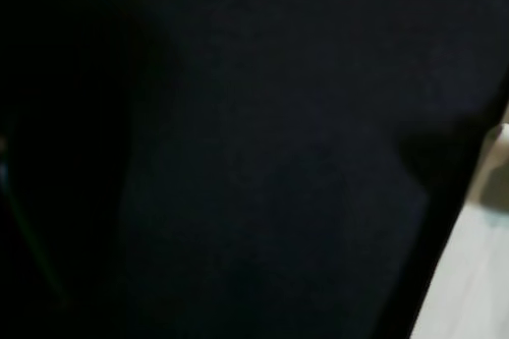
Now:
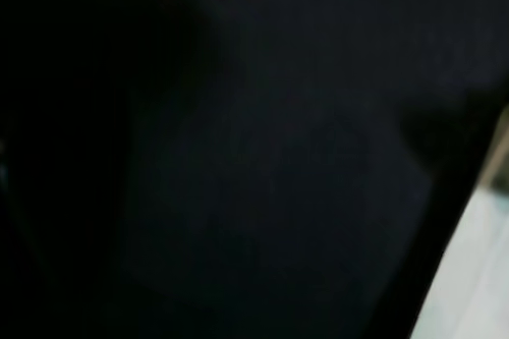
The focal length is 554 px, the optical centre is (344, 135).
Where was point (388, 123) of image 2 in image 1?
[383, 146]
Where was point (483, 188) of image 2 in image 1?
[471, 203]
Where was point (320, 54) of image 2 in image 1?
[321, 86]
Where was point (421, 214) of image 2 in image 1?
[416, 228]
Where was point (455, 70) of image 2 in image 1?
[442, 97]
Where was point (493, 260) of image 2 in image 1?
[483, 269]
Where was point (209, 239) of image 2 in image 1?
[224, 254]
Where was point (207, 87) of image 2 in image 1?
[221, 117]
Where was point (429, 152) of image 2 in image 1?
[421, 171]
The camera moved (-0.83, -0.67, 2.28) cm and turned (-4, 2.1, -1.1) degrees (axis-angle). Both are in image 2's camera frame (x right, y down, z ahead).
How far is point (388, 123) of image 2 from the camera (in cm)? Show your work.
In image 1: (383, 146)
Lens distortion: small
With the camera's turn undone = (383, 146) rotated by (4, -2.1, 1.1) degrees = (363, 108)
Disparity in x = 363 - 388 = -25 px
Pixels from centre = 363 - 344 = 19 px
Depth = (focal length · move right - pixels from centre · move ahead) / disparity = (554 · (-0.83) - 19 · 2.28) / (-25) = (-459.82 - 43.32) / (-25) = -503.14 / (-25) = 20.1 cm
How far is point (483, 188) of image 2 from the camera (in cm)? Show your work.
In image 1: (471, 203)
Lens distortion: small
With the camera's turn undone = (471, 203) rotated by (4, -2.1, 1.1) degrees = (448, 166)
Disparity in x = 448 - 483 = -35 px
Pixels from centre = 448 - 344 = 104 px
Depth = (focal length · move right - pixels from centre · move ahead) / disparity = (554 · (-0.83) - 104 · 2.28) / (-35) = (-459.82 - 237.12) / (-35) = -696.94 / (-35) = 19.9 cm
